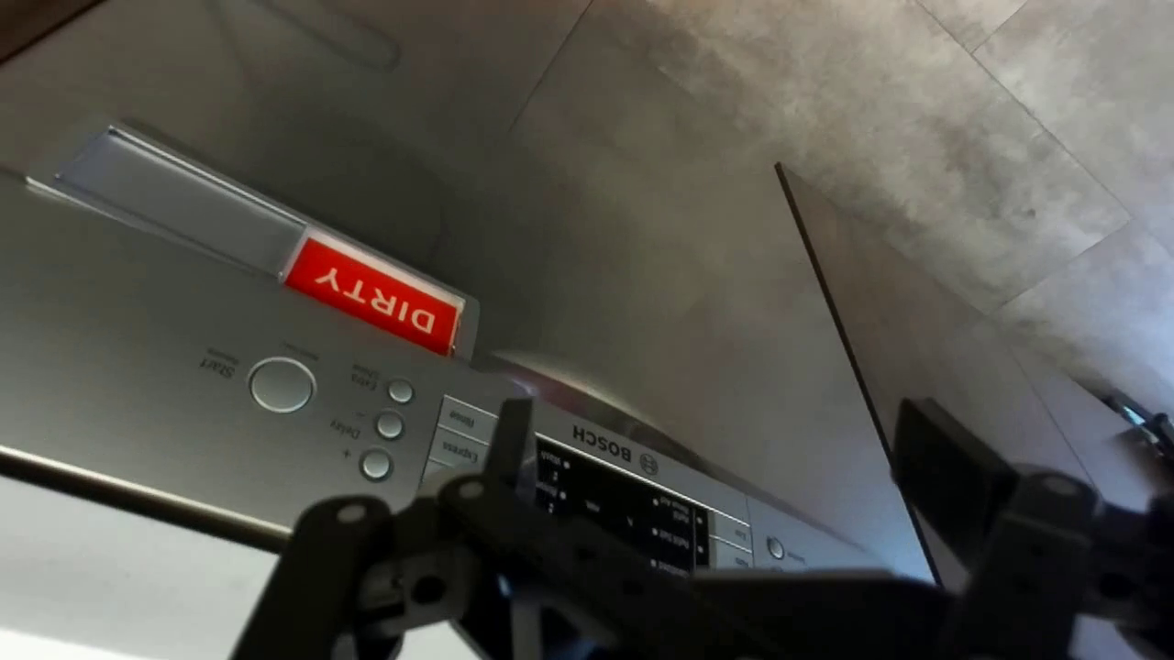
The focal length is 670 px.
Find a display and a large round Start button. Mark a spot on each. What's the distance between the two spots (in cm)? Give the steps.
Display: at (633, 503), depth ≈ 31.5 cm
Large round Start button: at (283, 385), depth ≈ 24.8 cm
Gap across the image ≈ 14.6 cm
Depth gap = 31.5 - 24.8 = 6.7 cm
Total distance = √(gap across the image² + depth gap²) = √(14.6² + 6.7²) = 16.1 cm
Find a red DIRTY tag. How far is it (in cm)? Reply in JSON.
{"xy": [372, 292], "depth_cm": 30.8}
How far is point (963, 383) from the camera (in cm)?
71.2
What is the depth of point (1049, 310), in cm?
109.7
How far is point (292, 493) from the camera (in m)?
0.232
